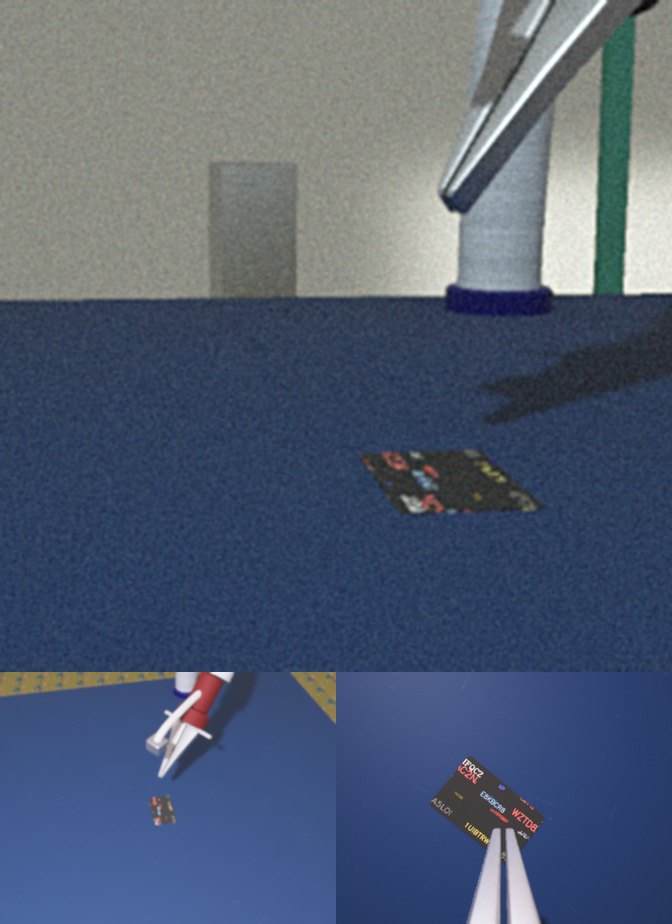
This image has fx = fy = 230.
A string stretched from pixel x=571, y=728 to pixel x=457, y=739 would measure 4 in.
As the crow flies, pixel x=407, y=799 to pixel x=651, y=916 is 10 in.
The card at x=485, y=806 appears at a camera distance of 8 in.
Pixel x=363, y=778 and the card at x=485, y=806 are 4 in apart.
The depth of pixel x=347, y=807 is 8 in.
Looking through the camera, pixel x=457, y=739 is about 8 in away.
